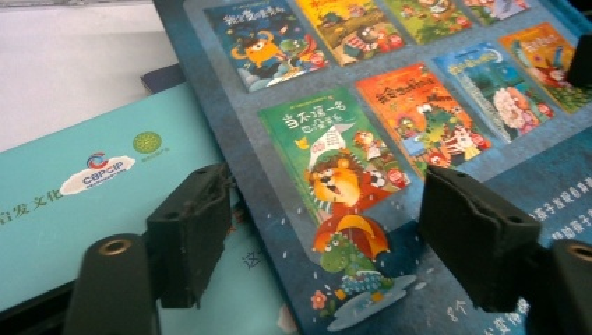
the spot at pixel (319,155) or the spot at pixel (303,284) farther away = the spot at pixel (319,155)
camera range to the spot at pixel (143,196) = 0.105 m
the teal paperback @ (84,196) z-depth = 0.102 m
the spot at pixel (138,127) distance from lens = 0.118 m
